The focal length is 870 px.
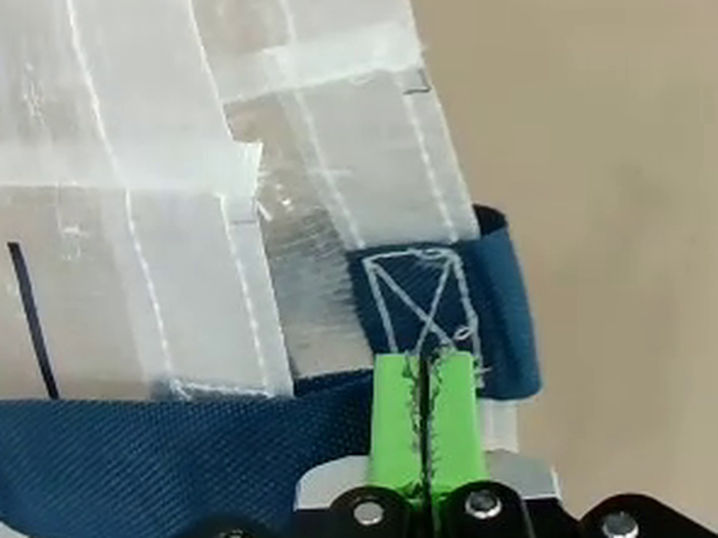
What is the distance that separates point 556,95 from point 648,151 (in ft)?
0.337

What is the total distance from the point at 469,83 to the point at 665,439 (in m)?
0.344

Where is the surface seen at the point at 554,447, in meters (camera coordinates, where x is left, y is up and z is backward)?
(-0.130, -0.122, -0.574)

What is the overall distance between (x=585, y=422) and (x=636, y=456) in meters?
0.078

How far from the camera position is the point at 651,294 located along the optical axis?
60.8 cm

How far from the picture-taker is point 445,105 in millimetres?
475

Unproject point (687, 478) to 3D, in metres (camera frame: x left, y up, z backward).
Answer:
(-0.269, -0.180, -0.681)

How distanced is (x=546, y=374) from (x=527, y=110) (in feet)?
0.565

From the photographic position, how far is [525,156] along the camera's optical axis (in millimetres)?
514

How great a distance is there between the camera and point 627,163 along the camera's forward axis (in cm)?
56.9

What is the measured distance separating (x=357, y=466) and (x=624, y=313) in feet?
1.640

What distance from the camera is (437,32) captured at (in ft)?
1.522

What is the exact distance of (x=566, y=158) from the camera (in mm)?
536

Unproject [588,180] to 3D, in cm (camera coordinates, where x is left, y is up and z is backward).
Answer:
(-14.8, 5.7, -55.1)

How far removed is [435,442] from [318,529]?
27mm

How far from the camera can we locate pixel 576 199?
0.546m

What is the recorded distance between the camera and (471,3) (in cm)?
47.3

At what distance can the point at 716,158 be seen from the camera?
0.631 meters
